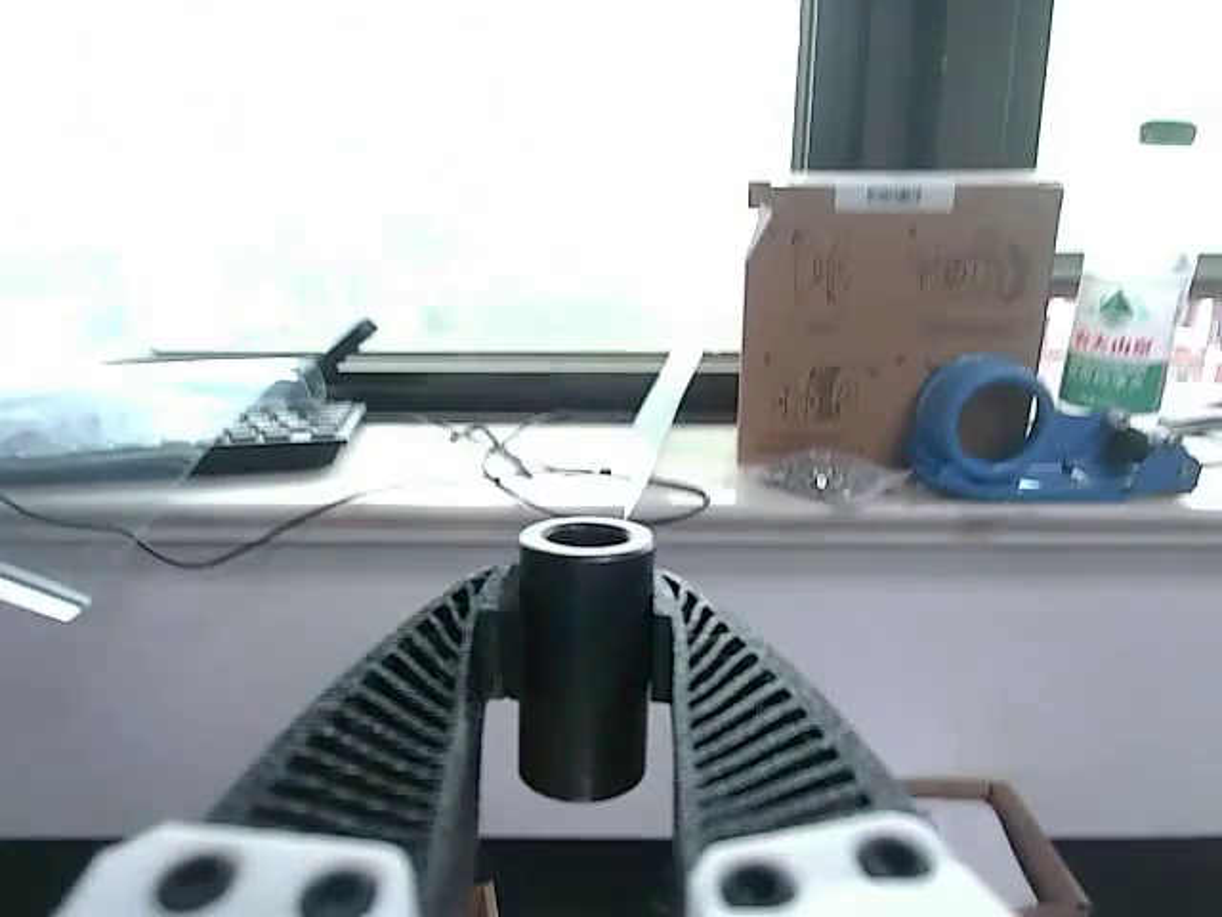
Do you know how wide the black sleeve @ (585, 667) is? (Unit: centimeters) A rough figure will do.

Roughly 2cm.

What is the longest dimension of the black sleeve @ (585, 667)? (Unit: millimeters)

I'd say 42mm.

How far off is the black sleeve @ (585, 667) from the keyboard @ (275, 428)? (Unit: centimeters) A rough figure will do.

Somewhere around 47cm.

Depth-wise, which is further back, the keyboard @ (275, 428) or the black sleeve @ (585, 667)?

Farther: the keyboard

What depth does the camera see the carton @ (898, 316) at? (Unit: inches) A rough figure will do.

About 20in.

